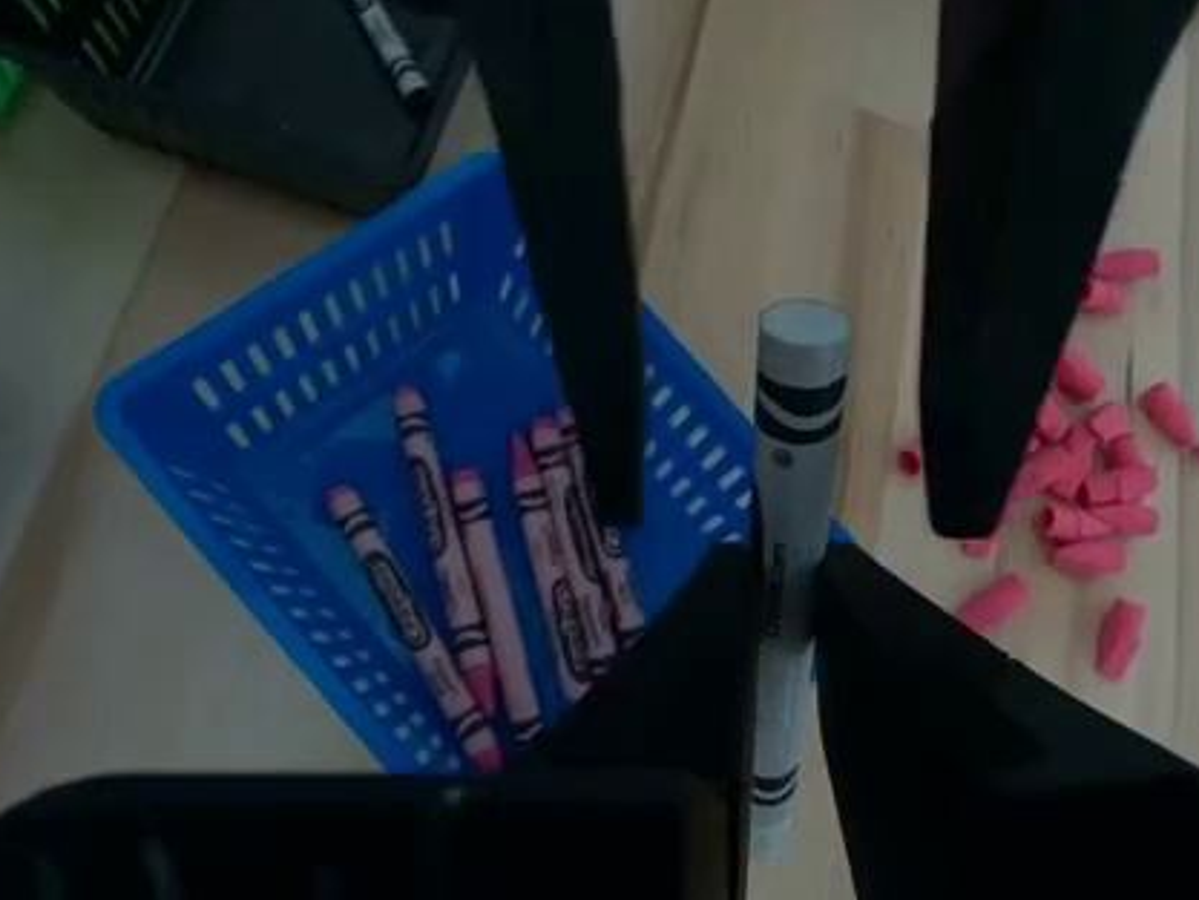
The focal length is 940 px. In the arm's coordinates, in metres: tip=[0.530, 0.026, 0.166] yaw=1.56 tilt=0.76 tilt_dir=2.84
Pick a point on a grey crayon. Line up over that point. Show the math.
Grey crayon: at (797, 432)
Where the gripper would land: (789, 580)
Gap right in the picture ≈ -0.007 m
Gap up in the picture ≈ 0.010 m
Picture right, in the arm's axes = (cos(yaw), sin(yaw)) = (cos(1.56), sin(1.56)) = (0.011, 1.000)
Picture up, in the arm's axes = (-sin(yaw), cos(yaw)) = (-1.000, 0.011)
Move = gap right * picture right + gap up * picture up = -0.007 * (0.011, 1.000) + 0.010 * (-1.000, 0.011) = (-0.010, -0.007) m
New position = tip + move = (0.530, 0.026) + (-0.010, -0.007) = (0.520, 0.019) m
Distance to move = sqrt((-0.010)^2 + (-0.007)^2) = 0.012 m
Lined up already (within 0.02 m)? 0.012 < 0.02, so yes
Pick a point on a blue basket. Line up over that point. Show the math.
Blue basket: at (234, 401)
Where the gripper would land: (789, 580)
Gap right in the picture ≈ -0.094 m
Gap up in the picture ≈ 0.064 m
Picture right, in the arm's axes = (cos(yaw), sin(yaw)) = (cos(1.56), sin(1.56)) = (0.011, 1.000)
Picture up, in the arm's axes = (-sin(yaw), cos(yaw)) = (-1.000, 0.011)
Move = gap right * picture right + gap up * picture up = -0.094 * (0.011, 1.000) + 0.064 * (-1.000, 0.011) = (-0.065, -0.093) m
New position = tip + move = (0.530, 0.026) + (-0.065, -0.093) = (0.465, -0.067) m
Distance to move = sqrt((-0.065)^2 + (-0.093)^2) = 0.113 m
Lined up already (within 0.02 m)? 0.113 >= 0.02, so no
